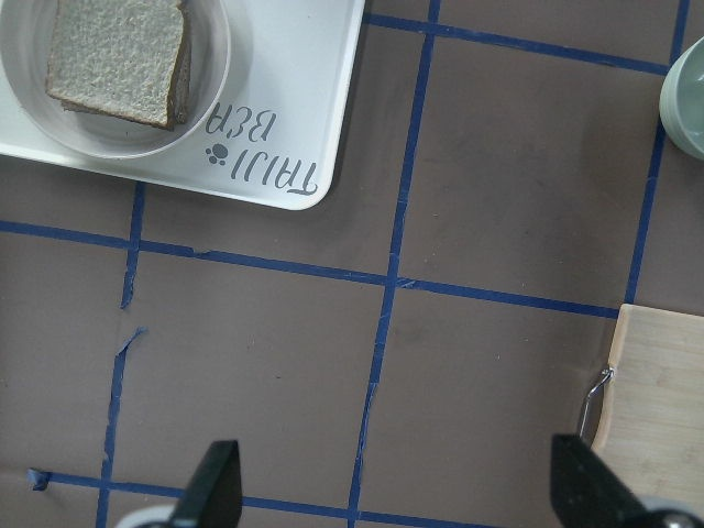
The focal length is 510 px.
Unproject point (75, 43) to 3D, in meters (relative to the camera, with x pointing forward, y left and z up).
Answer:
(0.423, 0.232, 0.184)

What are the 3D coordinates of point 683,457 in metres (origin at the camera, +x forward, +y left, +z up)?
(0.502, -0.325, -0.191)

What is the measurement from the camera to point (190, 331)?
48.4cm

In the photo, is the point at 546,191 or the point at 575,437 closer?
the point at 575,437

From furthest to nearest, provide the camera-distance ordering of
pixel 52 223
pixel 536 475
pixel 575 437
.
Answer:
pixel 536 475
pixel 52 223
pixel 575 437

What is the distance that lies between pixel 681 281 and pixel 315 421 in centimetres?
38.5

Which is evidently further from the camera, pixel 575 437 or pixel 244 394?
pixel 244 394

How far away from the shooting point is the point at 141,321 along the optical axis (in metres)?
0.480

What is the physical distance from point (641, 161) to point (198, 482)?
0.506 metres

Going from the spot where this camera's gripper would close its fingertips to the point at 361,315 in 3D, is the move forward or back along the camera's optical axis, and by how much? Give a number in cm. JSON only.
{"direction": "forward", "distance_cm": 33.3}

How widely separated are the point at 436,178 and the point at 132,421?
1.216ft

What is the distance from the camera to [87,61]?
427 millimetres

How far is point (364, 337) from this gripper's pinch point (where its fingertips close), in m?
0.335

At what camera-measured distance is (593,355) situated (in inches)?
19.87

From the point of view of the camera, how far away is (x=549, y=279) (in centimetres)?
49.6

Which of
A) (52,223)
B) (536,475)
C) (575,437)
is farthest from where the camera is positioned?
(536,475)

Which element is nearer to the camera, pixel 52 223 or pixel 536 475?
pixel 52 223

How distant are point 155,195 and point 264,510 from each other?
324 millimetres

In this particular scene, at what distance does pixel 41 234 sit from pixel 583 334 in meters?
0.525

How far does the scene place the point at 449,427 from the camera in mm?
506

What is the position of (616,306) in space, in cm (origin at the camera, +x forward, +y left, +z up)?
(50.1, -25.7, -4.1)

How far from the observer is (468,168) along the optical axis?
0.483 m

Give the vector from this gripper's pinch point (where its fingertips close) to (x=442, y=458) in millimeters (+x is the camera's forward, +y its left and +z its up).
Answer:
(349, -76, -135)

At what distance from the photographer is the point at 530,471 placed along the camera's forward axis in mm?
513

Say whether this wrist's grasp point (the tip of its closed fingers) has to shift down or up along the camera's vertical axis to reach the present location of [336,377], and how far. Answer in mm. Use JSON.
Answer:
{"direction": "down", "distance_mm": 53}

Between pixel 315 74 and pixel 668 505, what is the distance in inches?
21.36

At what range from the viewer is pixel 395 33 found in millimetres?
469
